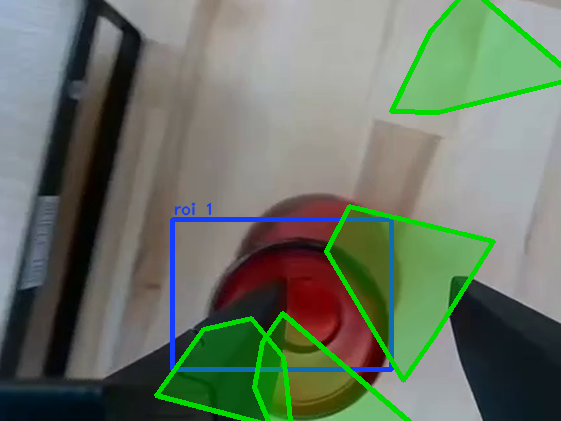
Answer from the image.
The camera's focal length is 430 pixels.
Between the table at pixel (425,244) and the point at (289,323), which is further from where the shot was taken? table at pixel (425,244)
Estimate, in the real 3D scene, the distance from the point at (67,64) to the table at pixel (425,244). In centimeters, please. 16.2
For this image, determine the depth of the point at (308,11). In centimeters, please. 19.8
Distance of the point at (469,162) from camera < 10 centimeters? No
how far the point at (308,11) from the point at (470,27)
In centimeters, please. 7.5
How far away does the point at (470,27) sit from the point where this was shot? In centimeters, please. 18.8
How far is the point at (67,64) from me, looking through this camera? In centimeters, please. 16.8
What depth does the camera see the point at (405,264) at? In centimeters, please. 19.4
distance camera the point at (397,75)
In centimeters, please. 19.3
